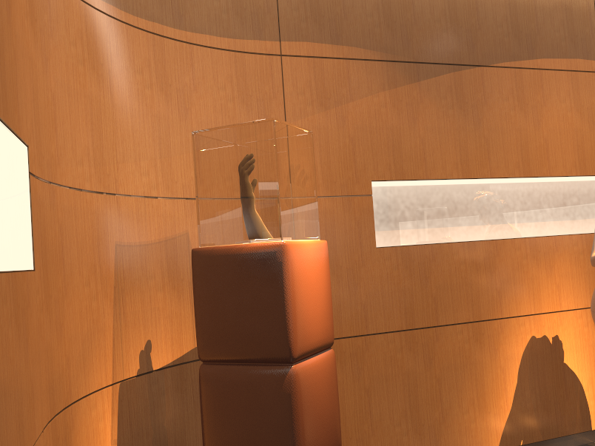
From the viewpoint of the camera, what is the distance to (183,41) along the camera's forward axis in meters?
3.45

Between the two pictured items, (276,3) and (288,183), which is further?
(276,3)

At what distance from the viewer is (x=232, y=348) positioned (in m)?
2.67

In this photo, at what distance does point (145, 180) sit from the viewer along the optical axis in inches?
124

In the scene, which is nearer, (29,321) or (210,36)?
(29,321)

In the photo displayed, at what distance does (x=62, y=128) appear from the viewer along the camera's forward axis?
2.55 metres

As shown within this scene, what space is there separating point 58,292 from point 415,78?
2684 mm

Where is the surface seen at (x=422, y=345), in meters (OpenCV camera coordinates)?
(0.77, 0.75, 4.06)

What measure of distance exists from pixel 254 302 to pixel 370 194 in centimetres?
157

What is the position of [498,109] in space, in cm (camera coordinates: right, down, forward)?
(133, -76, 443)

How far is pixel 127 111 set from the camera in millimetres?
3075

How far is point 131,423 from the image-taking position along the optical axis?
9.54 feet

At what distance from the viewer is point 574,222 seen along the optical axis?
463cm

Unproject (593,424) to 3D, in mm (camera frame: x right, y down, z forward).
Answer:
(2028, 1380, 4567)

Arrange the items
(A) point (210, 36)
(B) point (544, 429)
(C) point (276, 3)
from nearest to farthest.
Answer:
(A) point (210, 36), (C) point (276, 3), (B) point (544, 429)

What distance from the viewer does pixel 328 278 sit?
116 inches

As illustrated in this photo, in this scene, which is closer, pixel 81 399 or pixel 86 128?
pixel 81 399

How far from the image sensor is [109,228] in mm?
2874

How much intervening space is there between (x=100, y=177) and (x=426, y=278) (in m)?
2.16

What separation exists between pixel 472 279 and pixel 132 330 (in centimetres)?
227

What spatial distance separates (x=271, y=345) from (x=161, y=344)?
0.79 m

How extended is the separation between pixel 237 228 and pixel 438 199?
1.87 metres

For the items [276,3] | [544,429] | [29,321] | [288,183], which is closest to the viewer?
[29,321]
